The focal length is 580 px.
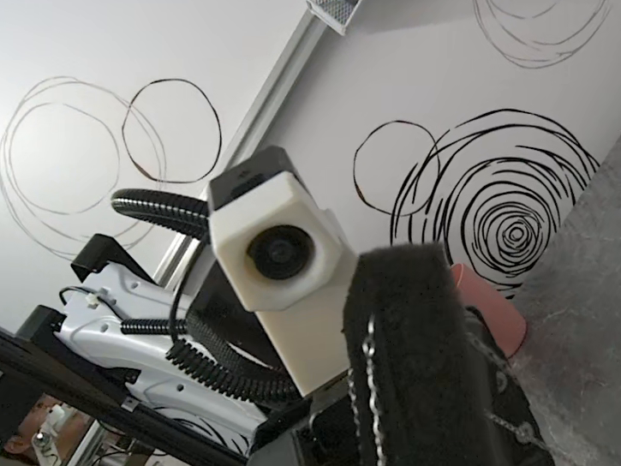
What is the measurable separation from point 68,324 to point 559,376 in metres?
0.42

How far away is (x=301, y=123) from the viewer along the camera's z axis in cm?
77.5

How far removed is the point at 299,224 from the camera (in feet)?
0.60

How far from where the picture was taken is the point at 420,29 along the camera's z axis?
0.74 metres

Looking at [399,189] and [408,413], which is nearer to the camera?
[408,413]

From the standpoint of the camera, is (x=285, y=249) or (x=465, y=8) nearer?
(x=285, y=249)

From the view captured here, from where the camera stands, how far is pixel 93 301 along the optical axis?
44.9 centimetres

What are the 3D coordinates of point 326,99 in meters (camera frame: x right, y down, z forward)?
(0.029, -0.159, 0.766)

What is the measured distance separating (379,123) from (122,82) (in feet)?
1.01

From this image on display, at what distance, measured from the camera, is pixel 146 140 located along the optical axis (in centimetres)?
78.4

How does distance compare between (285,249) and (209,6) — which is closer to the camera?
(285,249)

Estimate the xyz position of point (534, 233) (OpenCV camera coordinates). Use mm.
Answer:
(320, 0, 770)

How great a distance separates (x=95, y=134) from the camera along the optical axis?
2.584 feet

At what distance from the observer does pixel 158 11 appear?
29.71 inches

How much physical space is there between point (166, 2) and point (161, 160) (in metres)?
0.17

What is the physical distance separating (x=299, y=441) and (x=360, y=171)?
60.2cm

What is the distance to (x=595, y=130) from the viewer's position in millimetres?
739
